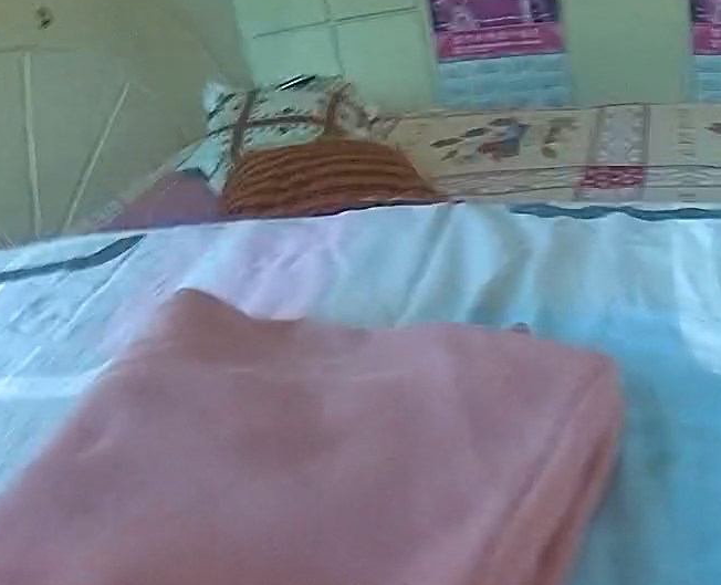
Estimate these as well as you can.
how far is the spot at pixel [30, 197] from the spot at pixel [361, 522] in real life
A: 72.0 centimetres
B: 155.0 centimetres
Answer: B
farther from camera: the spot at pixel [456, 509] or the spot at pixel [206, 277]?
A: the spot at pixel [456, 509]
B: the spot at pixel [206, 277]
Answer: B
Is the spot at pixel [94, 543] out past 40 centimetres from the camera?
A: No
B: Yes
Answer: A
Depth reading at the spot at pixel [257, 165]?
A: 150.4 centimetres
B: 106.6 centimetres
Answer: A
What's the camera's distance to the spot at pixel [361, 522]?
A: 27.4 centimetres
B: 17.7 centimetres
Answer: A
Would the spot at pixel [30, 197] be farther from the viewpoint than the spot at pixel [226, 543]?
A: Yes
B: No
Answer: A
